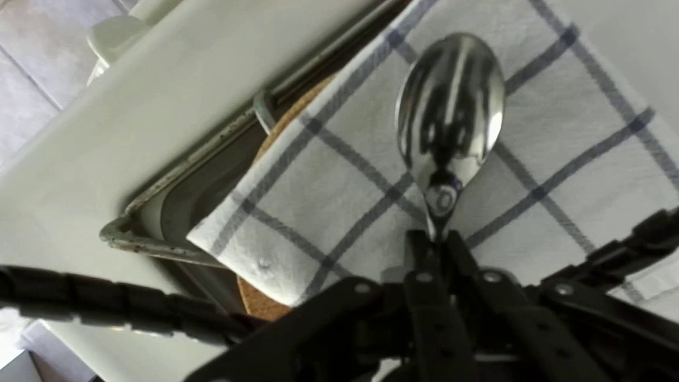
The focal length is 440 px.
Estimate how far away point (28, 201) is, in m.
0.23
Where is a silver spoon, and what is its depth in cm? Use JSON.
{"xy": [453, 101], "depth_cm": 13.1}
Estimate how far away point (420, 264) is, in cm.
14.0
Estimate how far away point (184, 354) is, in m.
0.26
